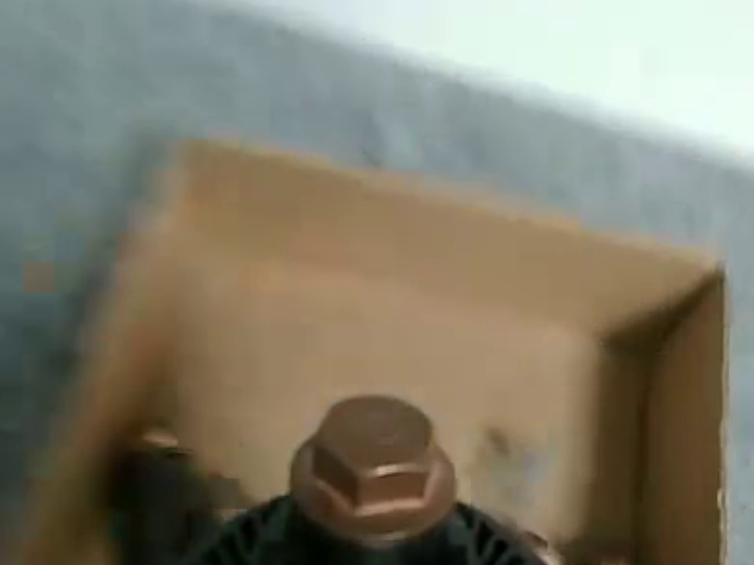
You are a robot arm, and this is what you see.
1. Okay, the cardboard box versus the copper bolt seen at x=375, y=479: which one's closer to the camera?
Between the cardboard box and the copper bolt seen at x=375, y=479, the one that comes first in depth is the copper bolt.
2. What's the 3D distance the copper bolt seen at x=375, y=479 to the cardboard box seen at x=288, y=286?
The vector from the copper bolt seen at x=375, y=479 to the cardboard box seen at x=288, y=286 has a length of 181 millimetres.
3. I'm curious how wide the copper bolt seen at x=375, y=479 is.
The real-world width of the copper bolt seen at x=375, y=479 is close to 21 millimetres.
